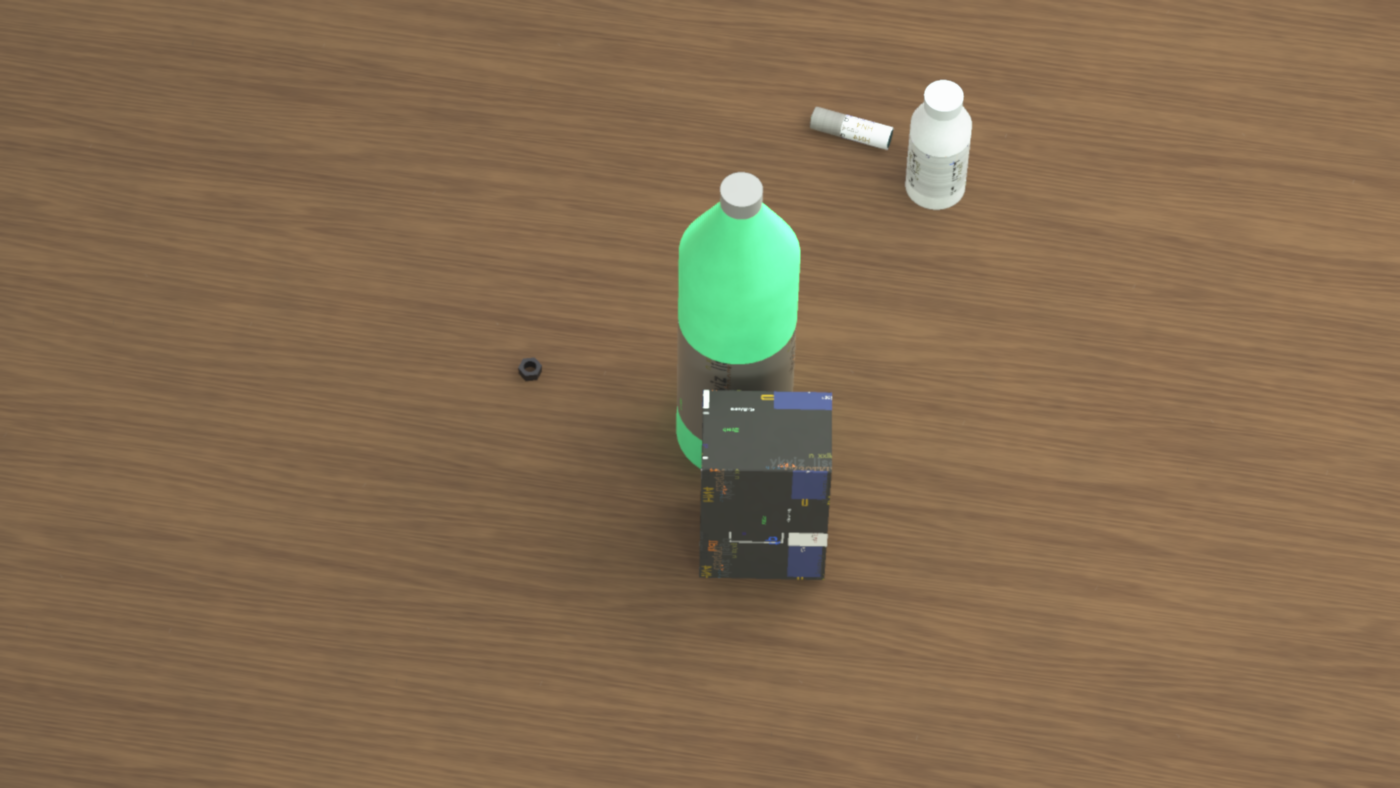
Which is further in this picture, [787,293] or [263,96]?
[263,96]

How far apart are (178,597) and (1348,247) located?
963mm

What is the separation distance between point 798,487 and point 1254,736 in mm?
385

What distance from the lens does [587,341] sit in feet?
10.941

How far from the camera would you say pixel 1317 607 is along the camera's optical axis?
3.209 metres

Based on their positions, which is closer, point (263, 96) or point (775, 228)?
point (775, 228)

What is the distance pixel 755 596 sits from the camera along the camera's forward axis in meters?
3.208

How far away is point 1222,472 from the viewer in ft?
10.743

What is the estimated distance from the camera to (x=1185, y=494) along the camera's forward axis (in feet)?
10.706

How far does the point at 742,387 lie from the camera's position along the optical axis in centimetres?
316.3

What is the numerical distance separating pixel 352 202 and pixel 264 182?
7.4cm

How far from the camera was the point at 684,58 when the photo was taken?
3.491 meters

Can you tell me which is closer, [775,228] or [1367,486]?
[775,228]

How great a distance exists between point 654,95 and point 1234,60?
0.475 meters

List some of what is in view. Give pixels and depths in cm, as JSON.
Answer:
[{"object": "battery", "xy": [851, 128], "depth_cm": 343.3}, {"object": "bottle", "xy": [734, 304], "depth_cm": 307.4}]

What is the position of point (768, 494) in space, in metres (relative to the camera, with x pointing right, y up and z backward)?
(0.050, -0.073, -3.117)

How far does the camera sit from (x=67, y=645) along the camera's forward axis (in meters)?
3.178

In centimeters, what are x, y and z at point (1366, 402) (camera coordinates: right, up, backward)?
(51.6, -0.7, -331.2)
